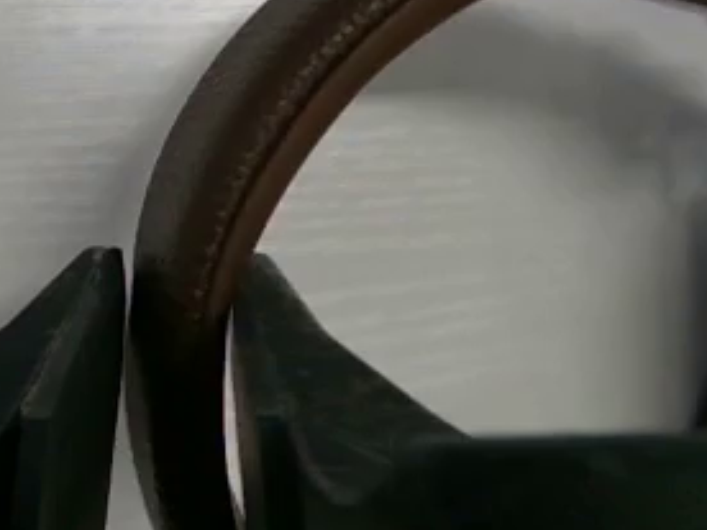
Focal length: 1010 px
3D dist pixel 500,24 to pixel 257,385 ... 119 millimetres
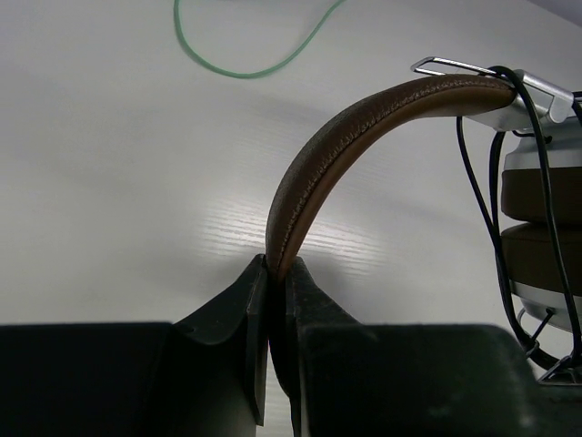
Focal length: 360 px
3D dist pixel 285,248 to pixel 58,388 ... 90 millimetres
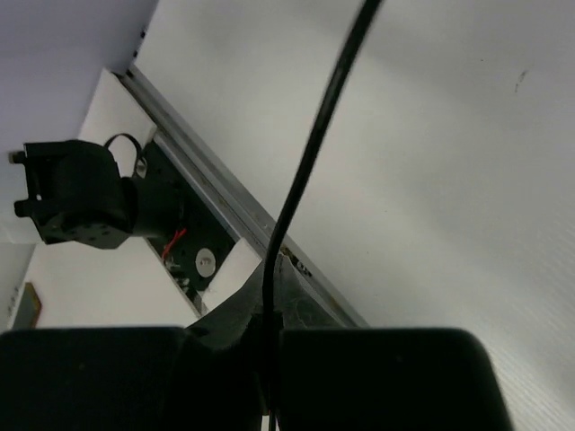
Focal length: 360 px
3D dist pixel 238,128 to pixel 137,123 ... 187 millimetres
